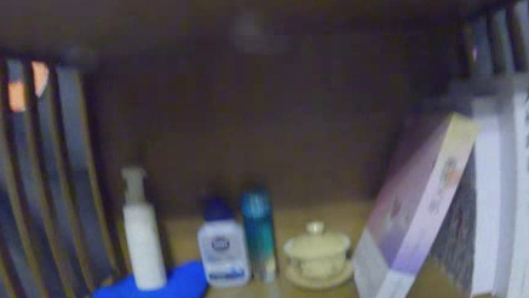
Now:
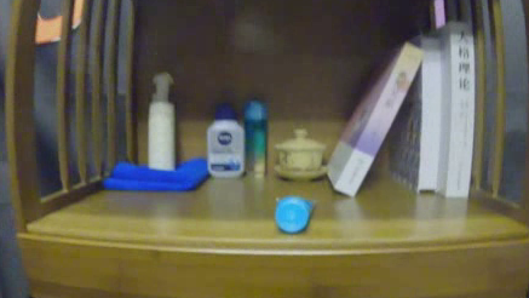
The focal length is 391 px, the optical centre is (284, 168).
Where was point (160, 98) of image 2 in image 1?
[134, 199]
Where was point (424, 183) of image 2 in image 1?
[478, 287]
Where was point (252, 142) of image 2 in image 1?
[256, 241]
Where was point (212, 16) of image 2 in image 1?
[181, 78]
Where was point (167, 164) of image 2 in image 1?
[156, 279]
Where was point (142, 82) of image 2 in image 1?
[109, 173]
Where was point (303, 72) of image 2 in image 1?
[310, 142]
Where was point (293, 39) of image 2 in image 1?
[291, 99]
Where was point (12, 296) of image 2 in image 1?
out of view
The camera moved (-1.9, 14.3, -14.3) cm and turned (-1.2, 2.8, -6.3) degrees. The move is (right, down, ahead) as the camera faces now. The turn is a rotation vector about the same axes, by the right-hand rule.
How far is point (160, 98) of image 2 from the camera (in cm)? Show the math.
Match in image 1: (134, 199)
Lens distortion: too large to triangulate
Depth ≈ 62.7 cm
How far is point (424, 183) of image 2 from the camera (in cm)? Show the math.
Match in image 1: (478, 287)
Lens distortion: too large to triangulate
Depth ≈ 52.4 cm
